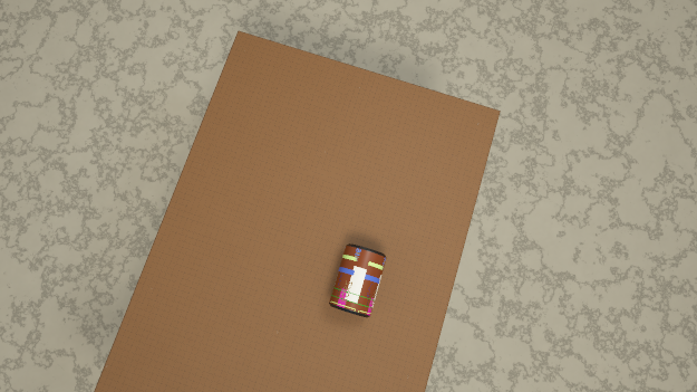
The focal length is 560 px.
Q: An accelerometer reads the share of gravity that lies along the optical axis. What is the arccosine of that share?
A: 9°.
